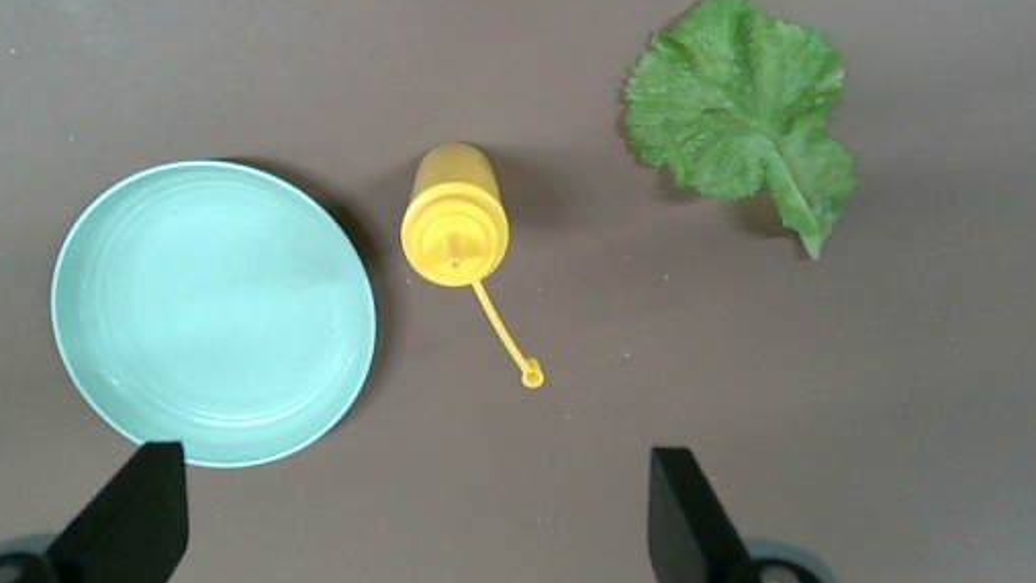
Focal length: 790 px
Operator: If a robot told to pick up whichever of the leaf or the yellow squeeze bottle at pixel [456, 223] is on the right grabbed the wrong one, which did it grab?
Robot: The yellow squeeze bottle.
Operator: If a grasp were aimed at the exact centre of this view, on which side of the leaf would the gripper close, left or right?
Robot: Left.
